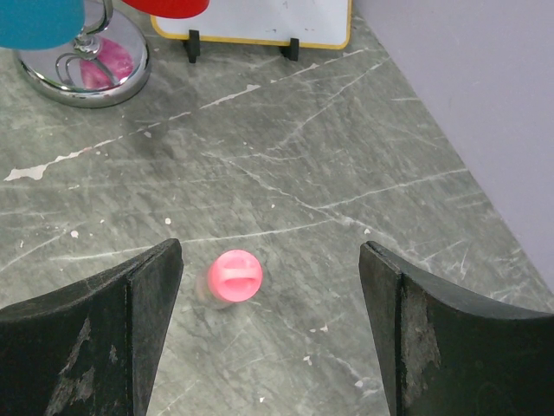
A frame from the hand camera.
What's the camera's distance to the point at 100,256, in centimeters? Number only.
35.6
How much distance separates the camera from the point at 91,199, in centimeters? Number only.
37.0
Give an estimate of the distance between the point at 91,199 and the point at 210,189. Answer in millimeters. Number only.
131
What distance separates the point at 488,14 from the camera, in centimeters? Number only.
46.5
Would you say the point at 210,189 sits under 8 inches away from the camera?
No.
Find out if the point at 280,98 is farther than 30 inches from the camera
No.
